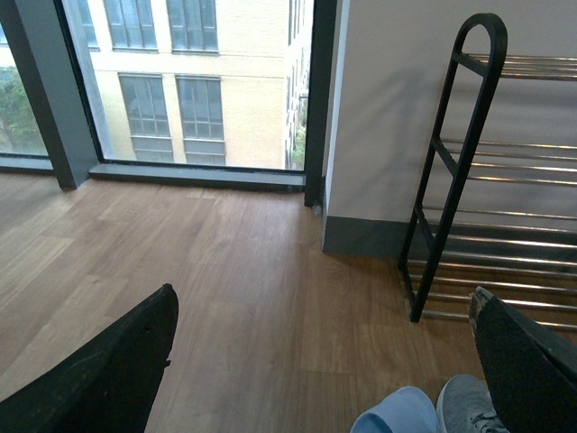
Between the surface at (144, 215) and the surface at (232, 329), which is further from where the shot was taken?
[A] the surface at (232, 329) [B] the surface at (144, 215)
B

which one is more distant the surface at (134, 363) or the surface at (425, 307)
[A] the surface at (425, 307) [B] the surface at (134, 363)
A

What is the direct line distance between the surface at (134, 363) and the surface at (458, 54)?
[A] 1180 millimetres [B] 4186 millimetres [C] 626 millimetres [D] 2222 millimetres
C

Which object has the greater depth, the surface at (458, 54) or the surface at (494, 322)?
[A] the surface at (494, 322) [B] the surface at (458, 54)
B

Distance of the surface at (160, 312) from camera < 130 millimetres?
[A] No [B] Yes
B

